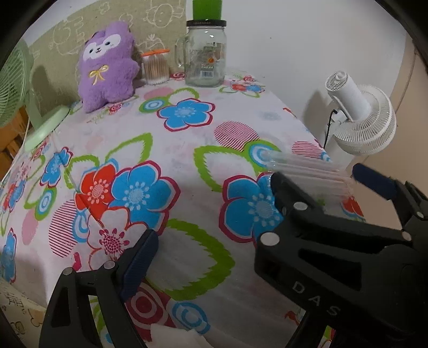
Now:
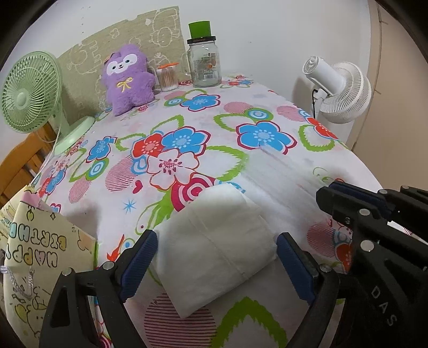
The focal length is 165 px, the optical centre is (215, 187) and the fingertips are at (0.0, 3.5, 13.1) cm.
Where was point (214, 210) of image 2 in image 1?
out of view
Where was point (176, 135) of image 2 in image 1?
[132, 178]
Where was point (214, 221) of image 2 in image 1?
out of view
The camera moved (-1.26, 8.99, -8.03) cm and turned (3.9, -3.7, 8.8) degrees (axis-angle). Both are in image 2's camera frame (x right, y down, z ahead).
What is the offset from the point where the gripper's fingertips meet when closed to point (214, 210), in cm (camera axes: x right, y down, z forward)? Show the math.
Match in image 1: out of view, so can't triangulate
Estimated depth ≈ 12.3 cm
Right of the camera = (x − centre x) × depth ÷ focal length = (214 − 215) × 12.3 ÷ 165 = -0.1 cm
Down from the camera = (y − centre y) × depth ÷ focal length = (210 − 187) × 12.3 ÷ 165 = 1.7 cm
Offset = (right, down, depth) − fingertips = (-0.1, 1.7, 12.3) − (0.0, 3.5, 13.1) = (-0.1, -1.8, -0.8) cm
Between the fingers? no
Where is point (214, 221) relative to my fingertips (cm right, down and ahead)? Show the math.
Match in image 1: out of view, so can't triangulate
Estimated depth ≈ 11.8 cm
Right of the camera = (x − centre x) × depth ÷ focal length = (214 − 215) × 11.8 ÷ 165 = -0.1 cm
Down from the camera = (y − centre y) × depth ÷ focal length = (221 − 187) × 11.8 ÷ 165 = 2.4 cm
Offset = (right, down, depth) − fingertips = (-0.1, 2.4, 11.8) − (0.0, 3.5, 13.1) = (-0.1, -1.1, -1.3) cm
Between the fingers? maybe
